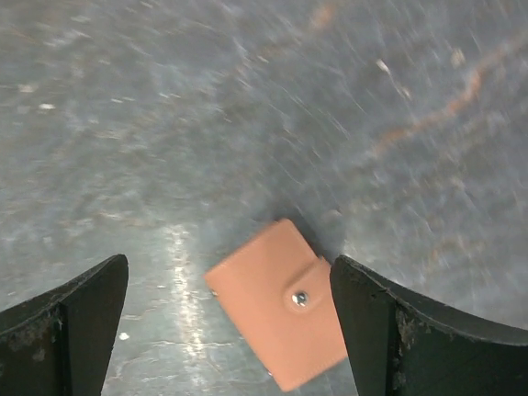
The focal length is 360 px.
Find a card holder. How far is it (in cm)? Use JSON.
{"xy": [272, 285], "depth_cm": 25.5}
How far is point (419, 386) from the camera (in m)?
0.08
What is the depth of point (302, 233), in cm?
26.7
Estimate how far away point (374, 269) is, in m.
0.26
